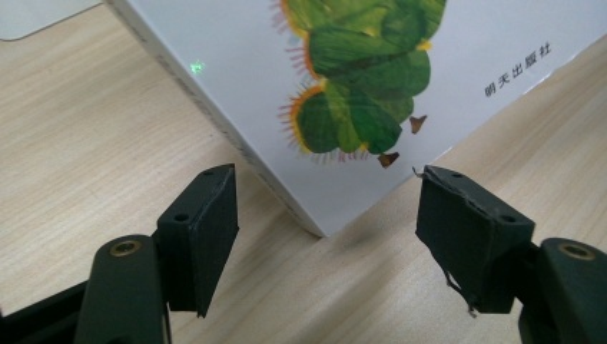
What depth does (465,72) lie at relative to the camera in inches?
4.10

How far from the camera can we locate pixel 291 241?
0.12 metres

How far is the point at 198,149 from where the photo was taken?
133 millimetres

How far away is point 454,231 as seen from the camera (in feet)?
0.25

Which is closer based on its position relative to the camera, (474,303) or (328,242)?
(474,303)

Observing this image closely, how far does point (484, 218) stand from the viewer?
0.07 meters

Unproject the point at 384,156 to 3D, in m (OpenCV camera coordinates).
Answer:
(0.027, -0.005, 0.104)

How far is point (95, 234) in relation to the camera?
4.56 inches

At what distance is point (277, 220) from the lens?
12.2 centimetres

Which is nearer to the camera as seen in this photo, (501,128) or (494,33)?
(494,33)

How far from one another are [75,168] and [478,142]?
0.17m

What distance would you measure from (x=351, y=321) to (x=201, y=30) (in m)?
0.10

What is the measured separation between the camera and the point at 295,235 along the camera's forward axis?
119 mm

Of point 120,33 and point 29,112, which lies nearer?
point 29,112

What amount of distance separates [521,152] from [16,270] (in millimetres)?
208

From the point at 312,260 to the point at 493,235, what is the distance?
6.6 cm

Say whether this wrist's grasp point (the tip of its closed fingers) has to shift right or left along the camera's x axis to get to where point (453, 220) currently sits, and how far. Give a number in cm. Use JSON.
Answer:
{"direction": "right", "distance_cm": 2.8}

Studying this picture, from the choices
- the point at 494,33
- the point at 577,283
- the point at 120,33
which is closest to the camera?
the point at 577,283

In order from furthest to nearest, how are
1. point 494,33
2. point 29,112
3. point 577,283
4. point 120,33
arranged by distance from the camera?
point 120,33 > point 29,112 > point 494,33 > point 577,283

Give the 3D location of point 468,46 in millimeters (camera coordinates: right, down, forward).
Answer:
(54, -41, 101)

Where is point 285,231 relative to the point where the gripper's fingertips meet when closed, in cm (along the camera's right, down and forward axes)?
(-1.7, 1.5, 0.7)

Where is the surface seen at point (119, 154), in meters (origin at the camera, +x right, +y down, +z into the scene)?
(-0.077, -0.008, 0.130)

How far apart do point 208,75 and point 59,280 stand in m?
0.09

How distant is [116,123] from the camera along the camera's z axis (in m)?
0.14

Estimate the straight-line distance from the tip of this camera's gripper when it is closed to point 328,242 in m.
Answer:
0.02

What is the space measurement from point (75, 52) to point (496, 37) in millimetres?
184

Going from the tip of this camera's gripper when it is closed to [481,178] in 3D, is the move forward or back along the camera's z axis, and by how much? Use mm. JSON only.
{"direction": "forward", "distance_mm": 21}
